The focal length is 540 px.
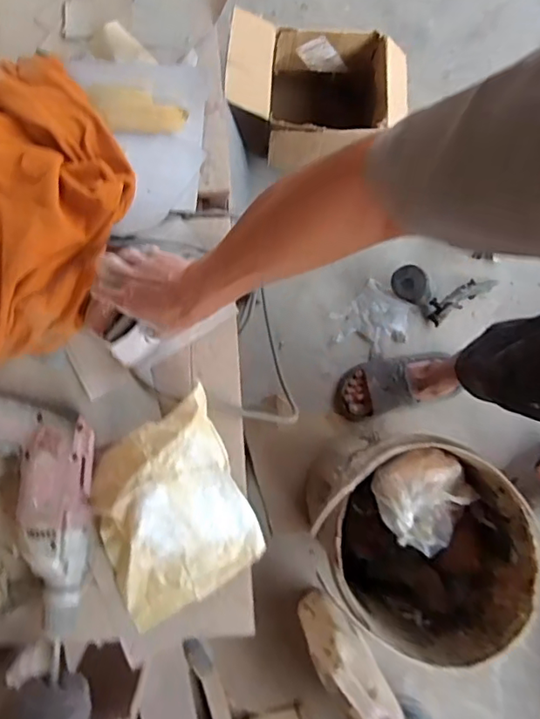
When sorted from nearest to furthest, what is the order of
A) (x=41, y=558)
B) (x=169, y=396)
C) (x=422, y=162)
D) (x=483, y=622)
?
1. (x=422, y=162)
2. (x=41, y=558)
3. (x=169, y=396)
4. (x=483, y=622)

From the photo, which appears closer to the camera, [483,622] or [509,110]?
[509,110]

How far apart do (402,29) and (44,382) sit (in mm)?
1216

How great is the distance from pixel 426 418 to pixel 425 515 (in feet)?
1.26

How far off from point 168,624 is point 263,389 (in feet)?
1.92

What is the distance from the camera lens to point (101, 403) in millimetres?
701

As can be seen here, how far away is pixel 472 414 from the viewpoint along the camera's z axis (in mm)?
1358

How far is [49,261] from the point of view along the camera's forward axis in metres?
0.59

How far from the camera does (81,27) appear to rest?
2.356 feet

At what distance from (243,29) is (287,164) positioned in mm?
312

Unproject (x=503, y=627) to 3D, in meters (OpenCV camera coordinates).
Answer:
(0.325, 0.356, 0.959)

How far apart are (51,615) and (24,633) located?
7.4cm

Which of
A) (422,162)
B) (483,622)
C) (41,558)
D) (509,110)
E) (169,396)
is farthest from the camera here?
(483,622)

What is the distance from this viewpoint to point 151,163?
73.3cm

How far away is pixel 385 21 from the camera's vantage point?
1.26 meters

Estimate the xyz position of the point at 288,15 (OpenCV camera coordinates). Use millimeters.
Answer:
(56, -902, 1250)

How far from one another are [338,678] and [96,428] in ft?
1.96

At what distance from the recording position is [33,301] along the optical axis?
0.62m

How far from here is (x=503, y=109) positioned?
0.23m

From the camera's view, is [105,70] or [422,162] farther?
[105,70]

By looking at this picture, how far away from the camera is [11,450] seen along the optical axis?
68.3cm

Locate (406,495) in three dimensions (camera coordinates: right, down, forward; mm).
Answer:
(204, 187, 957)

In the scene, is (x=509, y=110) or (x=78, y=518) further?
(x=78, y=518)
